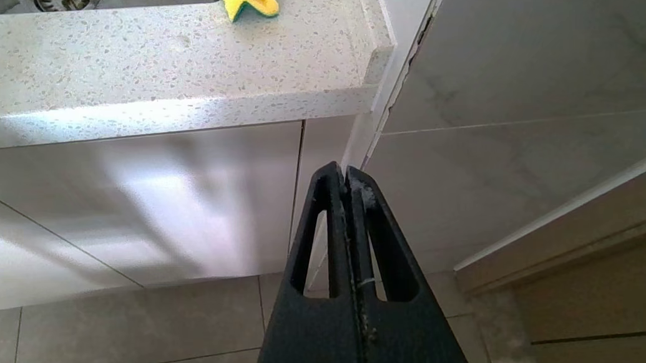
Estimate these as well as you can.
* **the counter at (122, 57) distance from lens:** 30.6 cm
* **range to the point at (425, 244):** 90.8 cm
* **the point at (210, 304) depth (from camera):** 120.5 cm
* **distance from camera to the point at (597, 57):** 32.5 cm
